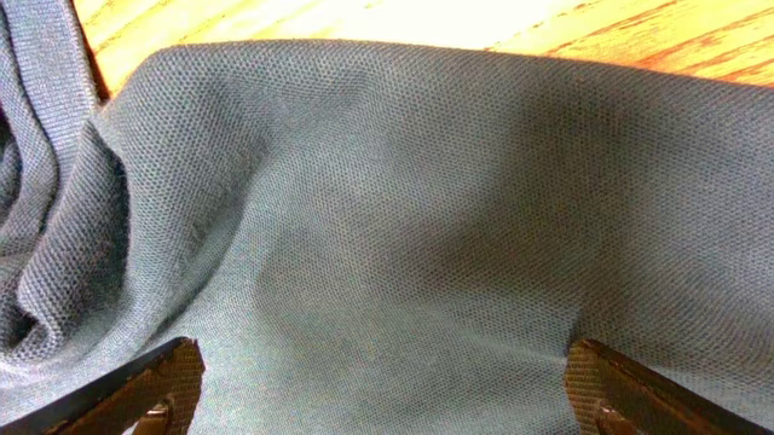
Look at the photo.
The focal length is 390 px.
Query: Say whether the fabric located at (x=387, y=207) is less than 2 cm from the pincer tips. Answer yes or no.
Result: no
